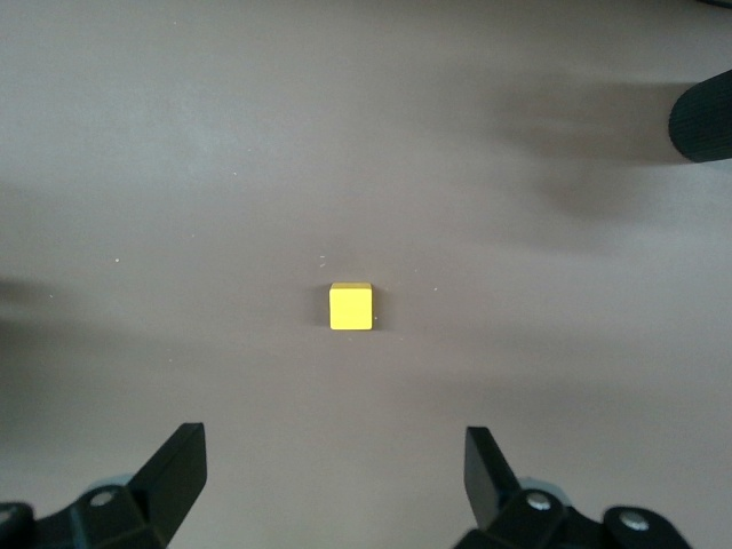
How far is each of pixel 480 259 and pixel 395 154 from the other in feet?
0.559

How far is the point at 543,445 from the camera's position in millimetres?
603

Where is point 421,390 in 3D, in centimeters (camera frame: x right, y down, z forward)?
(7.0, 15.3, 59.3)

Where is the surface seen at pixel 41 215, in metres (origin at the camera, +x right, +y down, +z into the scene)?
(-0.419, -0.078, 0.562)

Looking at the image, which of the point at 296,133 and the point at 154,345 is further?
the point at 154,345

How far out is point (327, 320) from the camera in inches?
22.83

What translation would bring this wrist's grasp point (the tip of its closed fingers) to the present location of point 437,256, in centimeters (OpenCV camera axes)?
(9.8, -8.5, 40.3)

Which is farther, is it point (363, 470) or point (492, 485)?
point (363, 470)

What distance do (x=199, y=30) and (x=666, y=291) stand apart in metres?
0.671

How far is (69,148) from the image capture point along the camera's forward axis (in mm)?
549

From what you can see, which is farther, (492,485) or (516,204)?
(516,204)

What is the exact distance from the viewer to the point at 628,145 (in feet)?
1.785

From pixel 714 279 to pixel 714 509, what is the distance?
0.327 m

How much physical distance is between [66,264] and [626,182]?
28.49 inches

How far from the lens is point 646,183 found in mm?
551

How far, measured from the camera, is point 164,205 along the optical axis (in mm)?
559

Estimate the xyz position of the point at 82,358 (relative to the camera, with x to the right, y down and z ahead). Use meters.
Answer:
(-0.384, 0.111, 0.590)

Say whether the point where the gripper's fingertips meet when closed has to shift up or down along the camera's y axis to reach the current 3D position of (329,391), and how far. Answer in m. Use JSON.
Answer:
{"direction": "down", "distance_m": 0.095}

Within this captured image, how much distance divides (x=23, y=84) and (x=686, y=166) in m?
0.827

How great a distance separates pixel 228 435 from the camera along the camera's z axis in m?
0.605

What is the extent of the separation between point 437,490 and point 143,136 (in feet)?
1.992

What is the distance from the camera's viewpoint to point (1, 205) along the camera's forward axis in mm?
560

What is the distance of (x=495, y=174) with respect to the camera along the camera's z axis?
1.806ft

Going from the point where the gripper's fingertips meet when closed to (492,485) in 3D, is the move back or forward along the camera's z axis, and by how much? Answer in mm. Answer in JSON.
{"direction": "back", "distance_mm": 49}

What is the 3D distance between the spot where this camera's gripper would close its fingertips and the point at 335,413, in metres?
0.454
